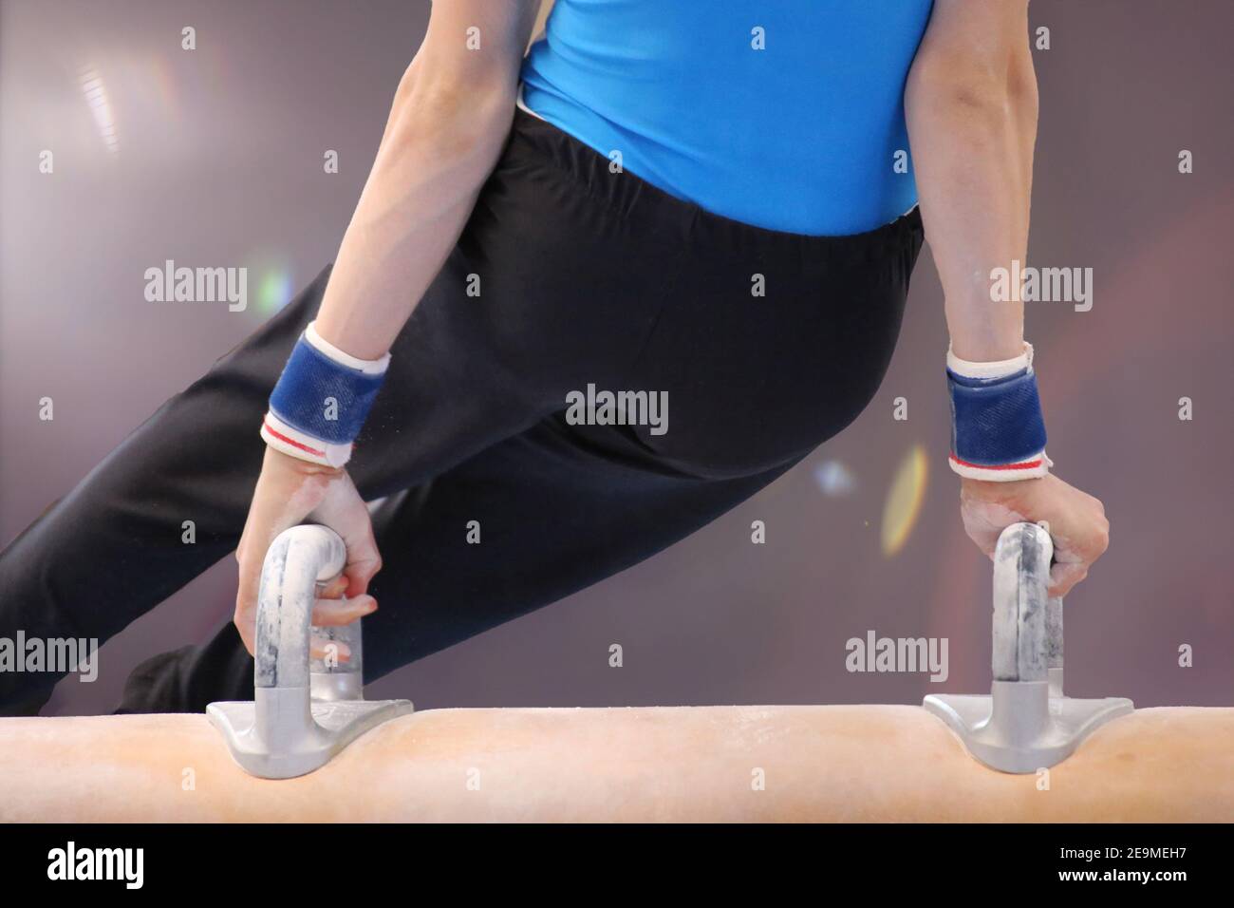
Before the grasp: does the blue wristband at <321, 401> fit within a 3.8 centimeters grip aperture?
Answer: no
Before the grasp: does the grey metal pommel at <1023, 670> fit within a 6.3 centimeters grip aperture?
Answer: no
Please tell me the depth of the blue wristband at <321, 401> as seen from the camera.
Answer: Roughly 109.3 centimeters.
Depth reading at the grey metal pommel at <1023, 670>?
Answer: Close to 99.0 centimeters.
